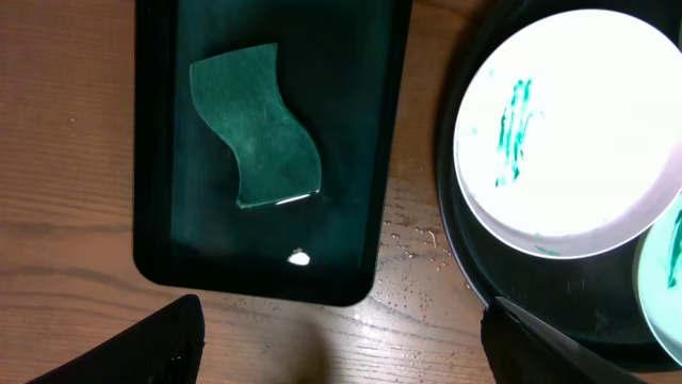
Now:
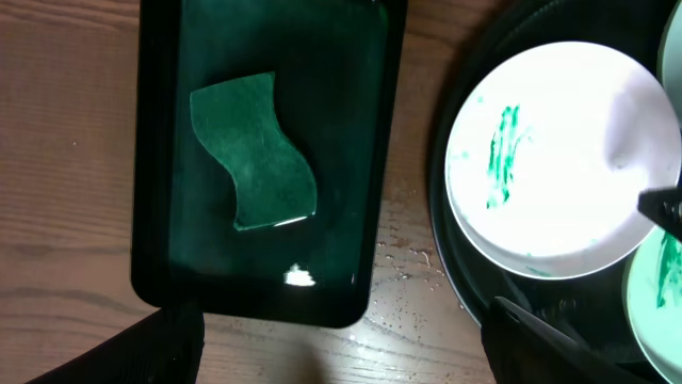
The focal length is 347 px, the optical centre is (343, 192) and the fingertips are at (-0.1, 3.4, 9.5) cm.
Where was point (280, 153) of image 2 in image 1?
[284, 128]
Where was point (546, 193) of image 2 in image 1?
[557, 170]
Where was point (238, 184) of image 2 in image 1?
[240, 160]
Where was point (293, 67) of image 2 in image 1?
[297, 38]
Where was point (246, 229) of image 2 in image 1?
[249, 207]
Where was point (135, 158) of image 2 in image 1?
[134, 134]
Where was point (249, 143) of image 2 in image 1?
[251, 117]
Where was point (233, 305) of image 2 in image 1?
[237, 285]
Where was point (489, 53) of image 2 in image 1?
[502, 23]
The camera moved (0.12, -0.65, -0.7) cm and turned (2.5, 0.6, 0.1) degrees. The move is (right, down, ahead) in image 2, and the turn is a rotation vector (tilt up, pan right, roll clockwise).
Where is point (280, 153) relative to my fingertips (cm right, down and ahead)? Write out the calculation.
In image 1: (284, 128)
Lens distortion: small
Without the rotation = (284, 128) rotated by (-2.5, -0.6, -0.1) degrees = (281, 144)
Disparity in y = 144 − 153 = -9 px, too small to triangulate
Depth ≈ 27.0 cm
Right of the camera = (x − centre x) × depth / focal length = (280 − 343) × 27.0 / 347 = -4.9 cm
Down from the camera = (y − centre y) × depth / focal length = (153 − 192) × 27.0 / 347 = -3.0 cm
From the fingertips = (right, down, depth) − fingertips = (-4.9, -3.0, 27.0) − (-0.1, 3.4, 9.5) = (-4.8, -6.4, 17.5) cm
Between the fingers? no
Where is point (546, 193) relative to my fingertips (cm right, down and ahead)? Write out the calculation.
In image 1: (557, 170)
Lens distortion: small
Without the rotation = (557, 170) rotated by (-2.5, -0.6, -0.1) degrees = (552, 185)
Disparity in y = 185 − 193 = -8 px, too small to triangulate
Depth ≈ 29.2 cm
Right of the camera = (x − centre x) × depth / focal length = (546 − 343) × 29.2 / 347 = 17.1 cm
Down from the camera = (y − centre y) × depth / focal length = (193 − 192) × 29.2 / 347 = 0.1 cm
From the fingertips = (right, down, depth) − fingertips = (17.1, 0.1, 29.2) − (-0.1, 3.4, 9.5) = (17.2, -3.3, 19.7) cm
Between the fingers? no
